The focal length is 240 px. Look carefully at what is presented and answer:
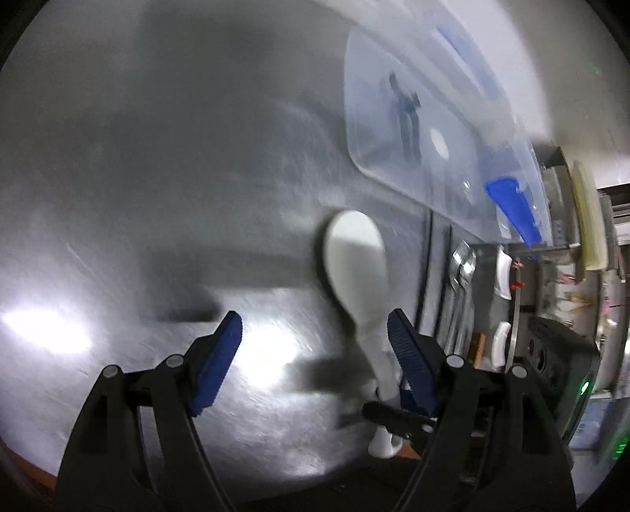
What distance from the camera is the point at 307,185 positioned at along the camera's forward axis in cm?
18.1

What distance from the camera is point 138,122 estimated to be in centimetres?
11.5

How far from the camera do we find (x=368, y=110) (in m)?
0.233

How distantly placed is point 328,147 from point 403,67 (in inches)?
11.06

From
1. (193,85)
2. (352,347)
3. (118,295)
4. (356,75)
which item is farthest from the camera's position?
(356,75)

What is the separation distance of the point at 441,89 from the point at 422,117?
17.4cm

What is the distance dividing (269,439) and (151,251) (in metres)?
0.159

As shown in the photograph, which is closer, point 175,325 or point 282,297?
point 175,325

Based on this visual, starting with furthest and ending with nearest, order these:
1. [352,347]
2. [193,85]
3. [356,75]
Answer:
[356,75] → [352,347] → [193,85]

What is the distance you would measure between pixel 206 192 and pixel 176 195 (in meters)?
0.020

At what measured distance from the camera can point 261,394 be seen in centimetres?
14.6

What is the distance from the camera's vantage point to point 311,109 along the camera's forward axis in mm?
190

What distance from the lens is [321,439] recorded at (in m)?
0.167

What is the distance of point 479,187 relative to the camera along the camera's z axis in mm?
399

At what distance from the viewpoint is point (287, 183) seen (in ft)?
0.564

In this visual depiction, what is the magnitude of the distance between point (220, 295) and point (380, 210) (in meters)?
0.160

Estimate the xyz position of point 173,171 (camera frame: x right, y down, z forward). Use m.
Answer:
(-0.090, -0.051, 0.129)

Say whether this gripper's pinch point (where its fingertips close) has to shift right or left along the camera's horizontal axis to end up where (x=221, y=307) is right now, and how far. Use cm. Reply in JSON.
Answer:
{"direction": "left", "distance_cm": 5.7}

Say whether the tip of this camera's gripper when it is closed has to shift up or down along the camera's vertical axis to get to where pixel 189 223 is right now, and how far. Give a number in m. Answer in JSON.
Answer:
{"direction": "up", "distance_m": 0.051}

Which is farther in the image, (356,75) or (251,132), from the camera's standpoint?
(356,75)

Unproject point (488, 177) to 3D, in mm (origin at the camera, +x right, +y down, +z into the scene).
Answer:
(398, -168, 432)

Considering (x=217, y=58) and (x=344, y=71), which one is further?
(x=344, y=71)

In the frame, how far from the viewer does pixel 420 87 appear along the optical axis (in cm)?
32.3

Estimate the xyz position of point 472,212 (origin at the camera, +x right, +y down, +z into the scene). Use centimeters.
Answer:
(27.5, -6.7, 35.4)

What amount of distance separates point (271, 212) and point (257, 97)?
98 millimetres

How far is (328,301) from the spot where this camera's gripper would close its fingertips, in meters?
0.052

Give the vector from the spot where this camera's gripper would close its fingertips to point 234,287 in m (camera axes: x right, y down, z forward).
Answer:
(-0.050, -0.012, 0.015)
